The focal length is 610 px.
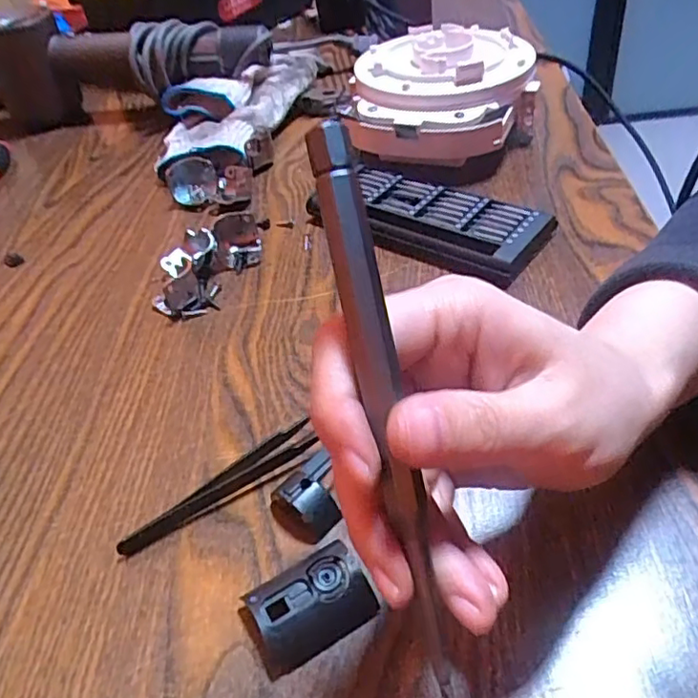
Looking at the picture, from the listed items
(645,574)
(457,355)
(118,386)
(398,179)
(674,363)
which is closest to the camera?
(457,355)

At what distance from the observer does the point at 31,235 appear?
0.465m

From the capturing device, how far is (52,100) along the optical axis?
26.34 inches

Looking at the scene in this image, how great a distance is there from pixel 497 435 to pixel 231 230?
30.6cm

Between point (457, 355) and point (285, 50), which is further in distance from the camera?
point (285, 50)

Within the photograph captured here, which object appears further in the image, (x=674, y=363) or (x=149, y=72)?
(x=149, y=72)

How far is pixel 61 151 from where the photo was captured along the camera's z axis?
56.0cm

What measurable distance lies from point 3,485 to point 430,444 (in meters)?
0.248

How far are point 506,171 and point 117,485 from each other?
0.335m

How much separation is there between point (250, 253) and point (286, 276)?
0.125 feet

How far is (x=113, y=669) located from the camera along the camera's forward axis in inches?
8.91

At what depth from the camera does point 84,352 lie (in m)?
0.359

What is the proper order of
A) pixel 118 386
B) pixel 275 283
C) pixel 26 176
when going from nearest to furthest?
pixel 118 386, pixel 275 283, pixel 26 176

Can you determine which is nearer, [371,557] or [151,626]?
[371,557]

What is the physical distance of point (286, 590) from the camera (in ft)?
0.750

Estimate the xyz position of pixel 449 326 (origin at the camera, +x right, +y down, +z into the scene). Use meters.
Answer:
(0.026, -0.006, 0.159)

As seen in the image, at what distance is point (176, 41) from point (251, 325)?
1.087ft

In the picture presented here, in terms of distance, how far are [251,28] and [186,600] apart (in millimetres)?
486

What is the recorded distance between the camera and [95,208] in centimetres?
48.2

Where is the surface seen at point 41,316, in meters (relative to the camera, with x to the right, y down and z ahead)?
(-0.195, -0.021, 0.387)

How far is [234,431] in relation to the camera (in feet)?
0.995

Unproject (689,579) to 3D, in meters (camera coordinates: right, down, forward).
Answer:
(0.126, 0.085, 0.225)

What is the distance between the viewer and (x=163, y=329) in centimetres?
36.5
